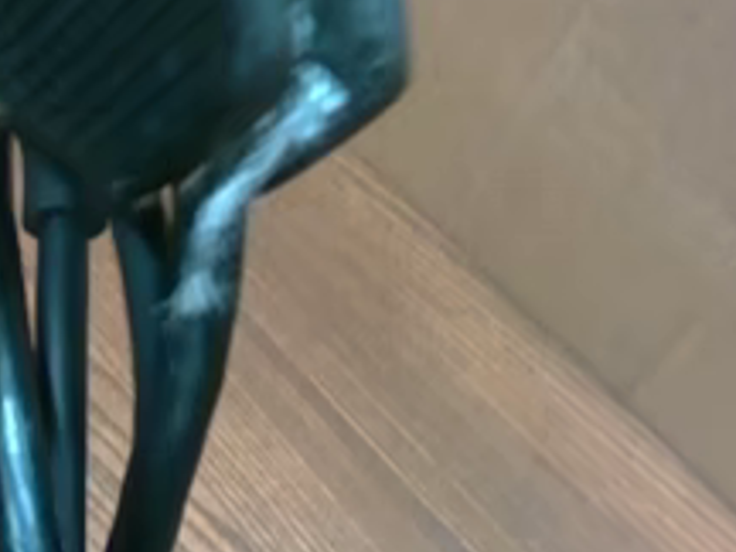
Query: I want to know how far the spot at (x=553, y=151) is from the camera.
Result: approx. 65.2 centimeters
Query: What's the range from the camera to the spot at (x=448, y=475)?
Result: approx. 57.6 centimeters
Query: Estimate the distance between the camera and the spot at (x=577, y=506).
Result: approx. 59.6 centimeters
